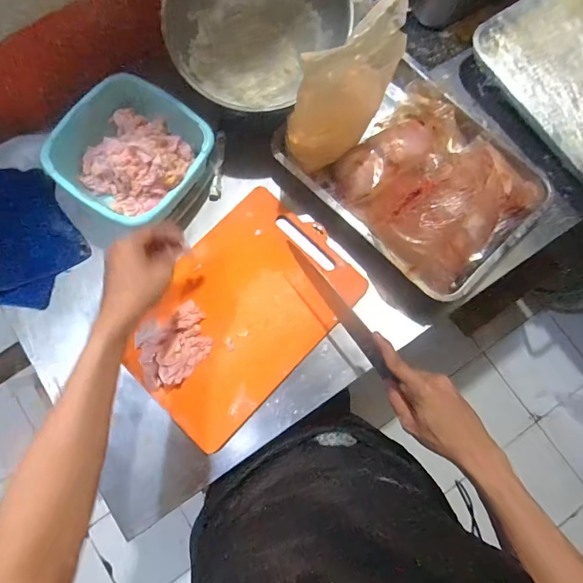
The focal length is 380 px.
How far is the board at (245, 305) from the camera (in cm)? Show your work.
Edges: (324, 229), (159, 406)
Actual span ≈ 37.2 cm
Span in pixels = √((324 − 159)² + (406 − 229)²) = 242 px
Depth = focal length × actual span / span in pixels = 380 × 37.2 / 242 = 58.4 cm
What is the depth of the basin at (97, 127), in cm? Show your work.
Edges: (72, 107), (184, 196)
Actual span ≈ 21.9 cm
Span in pixels = √((184 − 72)² + (196 − 107)²) = 143 px
Depth = focal length × actual span / span in pixels = 380 × 21.9 / 143 = 58.2 cm
